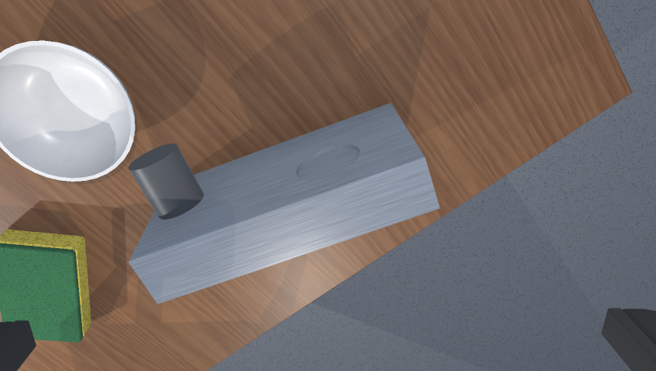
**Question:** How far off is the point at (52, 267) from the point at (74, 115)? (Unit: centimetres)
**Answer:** 13.5

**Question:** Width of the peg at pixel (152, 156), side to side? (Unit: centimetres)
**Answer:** 3.7

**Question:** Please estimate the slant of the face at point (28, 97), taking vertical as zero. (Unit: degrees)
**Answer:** 62

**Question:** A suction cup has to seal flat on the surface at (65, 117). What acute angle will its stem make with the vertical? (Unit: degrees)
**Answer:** 0

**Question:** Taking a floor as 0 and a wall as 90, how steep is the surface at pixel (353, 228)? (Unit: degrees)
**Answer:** 0

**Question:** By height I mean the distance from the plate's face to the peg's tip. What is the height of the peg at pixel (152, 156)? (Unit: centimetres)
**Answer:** 4.3

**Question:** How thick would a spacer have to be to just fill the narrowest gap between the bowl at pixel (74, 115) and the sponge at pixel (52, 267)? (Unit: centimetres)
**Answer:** 7.1

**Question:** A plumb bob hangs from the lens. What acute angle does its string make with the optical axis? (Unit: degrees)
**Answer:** 27

